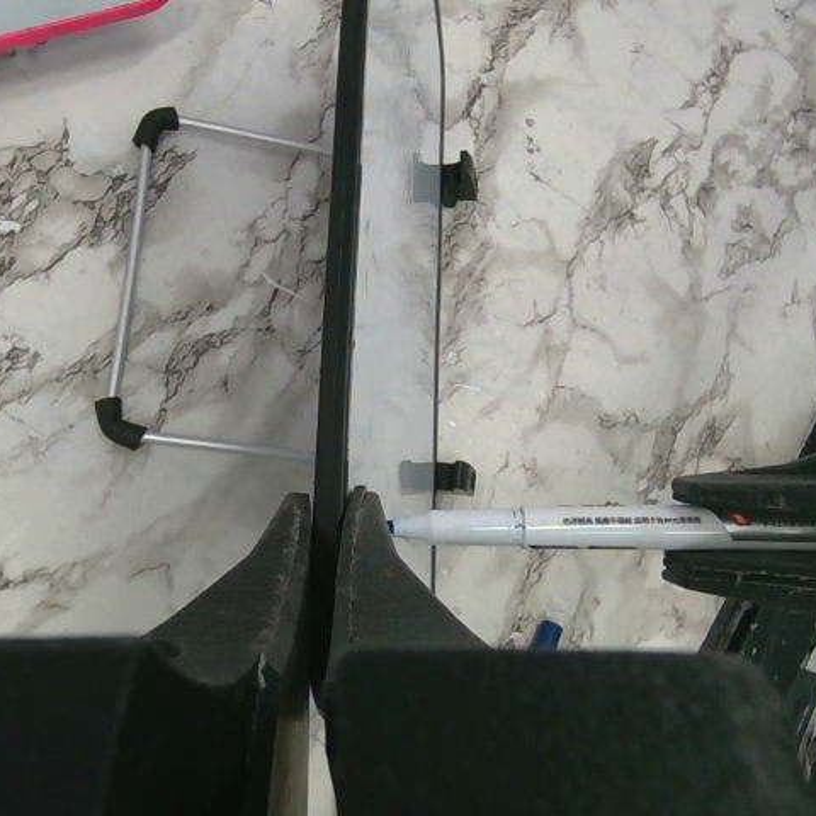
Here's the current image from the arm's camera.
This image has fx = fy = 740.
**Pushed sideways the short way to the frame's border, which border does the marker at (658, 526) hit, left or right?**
Right

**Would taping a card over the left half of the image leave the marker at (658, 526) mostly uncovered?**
Yes

